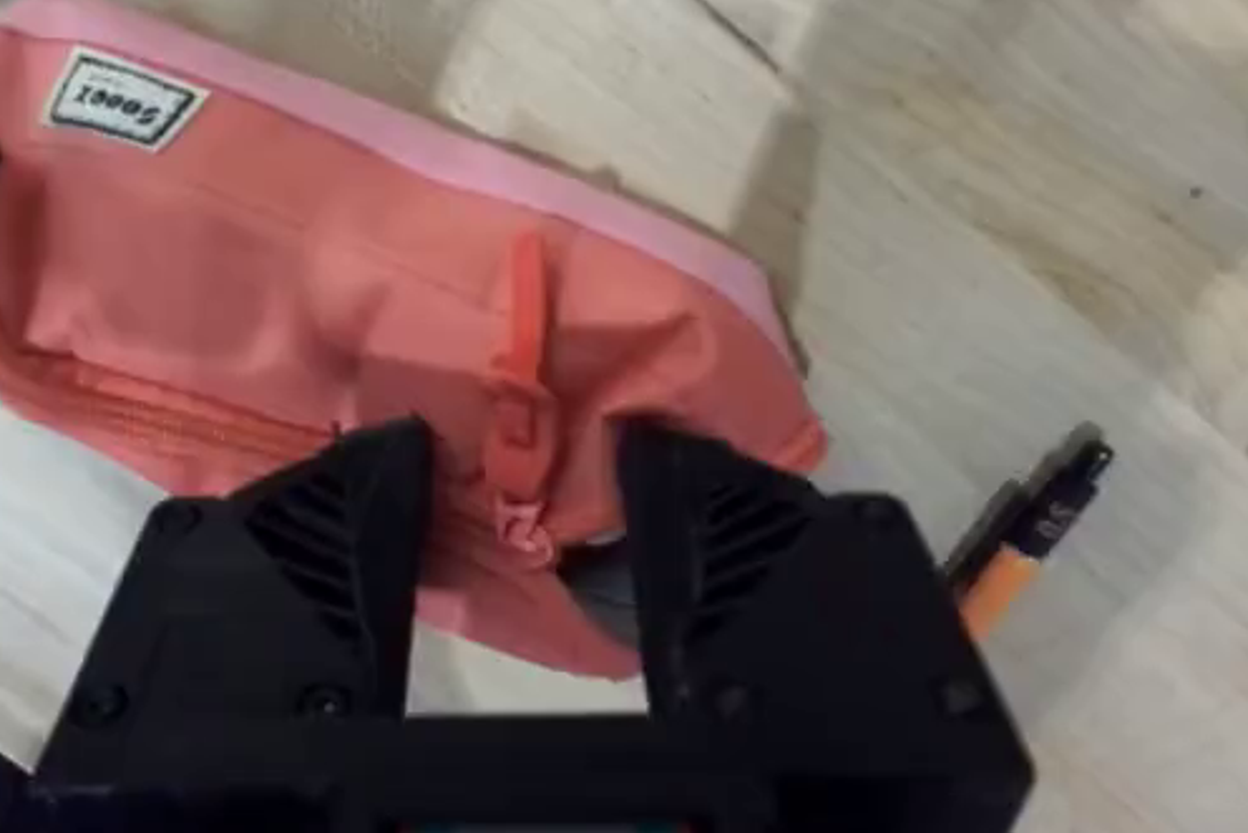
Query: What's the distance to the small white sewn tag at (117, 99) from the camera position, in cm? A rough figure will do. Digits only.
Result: 22
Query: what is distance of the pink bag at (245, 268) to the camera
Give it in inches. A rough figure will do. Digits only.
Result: 8
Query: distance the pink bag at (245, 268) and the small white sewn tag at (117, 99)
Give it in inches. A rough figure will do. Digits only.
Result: 2
